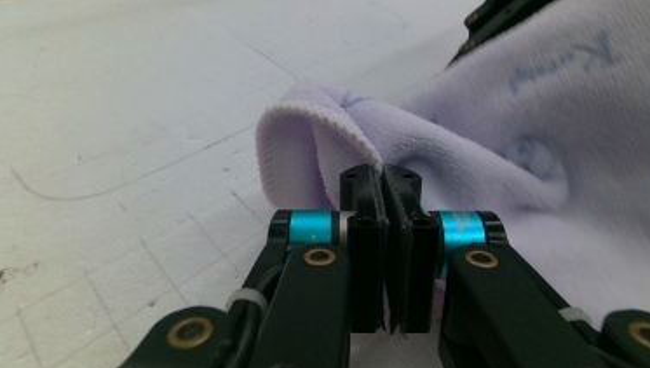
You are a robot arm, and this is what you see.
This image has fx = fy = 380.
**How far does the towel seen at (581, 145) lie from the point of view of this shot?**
Close to 4.4 in.

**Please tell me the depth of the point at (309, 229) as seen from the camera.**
3.3 in or so.

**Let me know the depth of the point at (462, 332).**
About 2.8 in.

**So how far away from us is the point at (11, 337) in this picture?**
I'd say 4.6 in.

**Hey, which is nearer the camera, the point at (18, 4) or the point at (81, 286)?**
The point at (81, 286) is closer to the camera.

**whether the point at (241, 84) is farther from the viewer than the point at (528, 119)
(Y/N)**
Y

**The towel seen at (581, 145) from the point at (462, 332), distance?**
Estimated: 3.0 in.

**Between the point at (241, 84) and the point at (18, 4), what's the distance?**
7.5 in or so.

